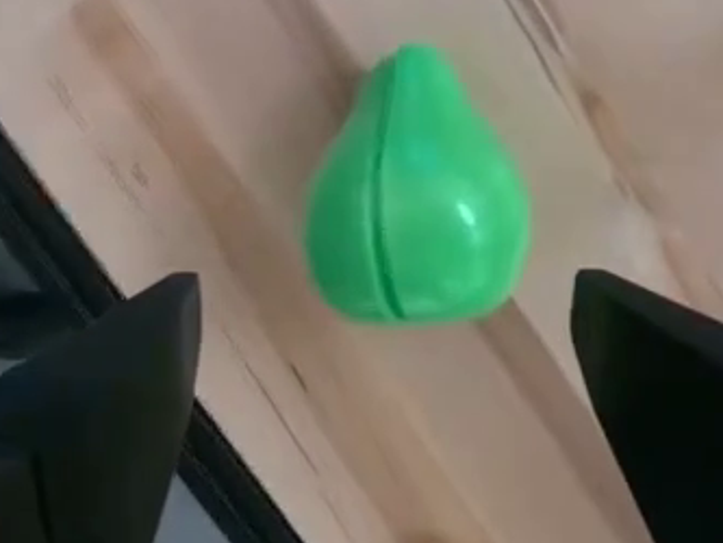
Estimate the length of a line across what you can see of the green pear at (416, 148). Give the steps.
Physical size: about 5.7 cm
Edges: (416, 44), (416, 322)
Apparent size = 322 - 44 = 278 px
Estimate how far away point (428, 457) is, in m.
0.20
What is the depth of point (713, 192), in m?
0.17
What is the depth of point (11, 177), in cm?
19.7
